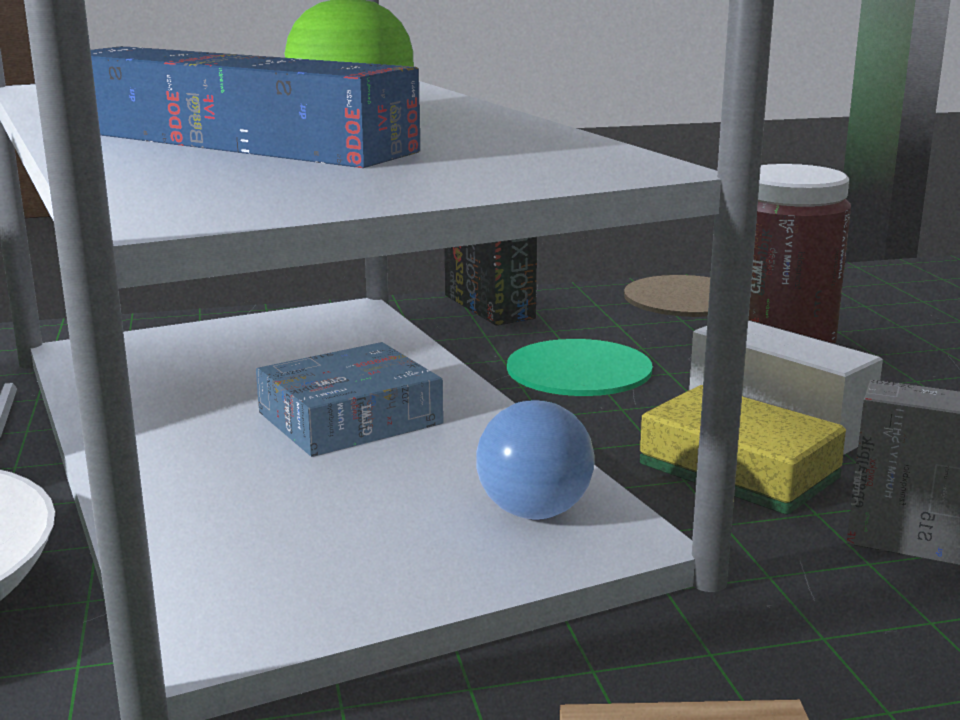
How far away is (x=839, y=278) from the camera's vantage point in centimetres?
80.2

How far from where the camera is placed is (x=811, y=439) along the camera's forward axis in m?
0.612

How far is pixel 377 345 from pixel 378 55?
0.648 feet

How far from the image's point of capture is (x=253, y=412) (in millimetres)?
691

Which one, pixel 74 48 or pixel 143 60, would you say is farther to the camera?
pixel 143 60

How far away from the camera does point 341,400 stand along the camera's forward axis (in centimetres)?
63.2

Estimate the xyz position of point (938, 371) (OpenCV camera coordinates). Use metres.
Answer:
(0.309, 0.008, 0.789)

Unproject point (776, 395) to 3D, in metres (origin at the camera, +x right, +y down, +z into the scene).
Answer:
(0.171, 0.021, 0.678)

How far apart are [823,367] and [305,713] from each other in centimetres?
35.2

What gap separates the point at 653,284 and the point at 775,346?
11.39 inches

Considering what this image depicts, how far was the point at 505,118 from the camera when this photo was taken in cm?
61.6

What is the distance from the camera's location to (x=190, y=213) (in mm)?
418

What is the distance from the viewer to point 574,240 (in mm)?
3484

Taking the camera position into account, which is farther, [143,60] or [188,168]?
[143,60]

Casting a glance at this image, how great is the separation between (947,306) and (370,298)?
0.452 meters

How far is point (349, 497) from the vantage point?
0.589 metres

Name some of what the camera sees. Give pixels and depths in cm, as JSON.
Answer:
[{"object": "jar", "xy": [800, 249], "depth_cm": 78.0}, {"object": "box", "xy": [259, 104], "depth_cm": 51.1}]

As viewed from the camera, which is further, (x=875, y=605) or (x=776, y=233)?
(x=776, y=233)
